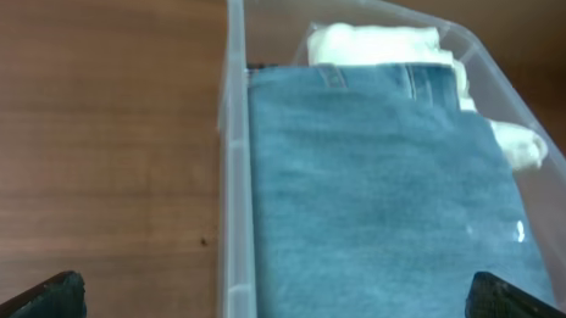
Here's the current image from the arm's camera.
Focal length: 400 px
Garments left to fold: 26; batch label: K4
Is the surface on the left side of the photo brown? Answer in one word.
Yes
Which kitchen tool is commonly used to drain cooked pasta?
A colander
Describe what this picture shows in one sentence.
A clear plastic bin on a brown wooden surface holds folded blue denim and some white fabric, with dark gripper tips at the bottom corners.
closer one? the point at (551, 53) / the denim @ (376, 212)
denim @ (376, 212)
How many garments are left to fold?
There are 26 garments left to fold.
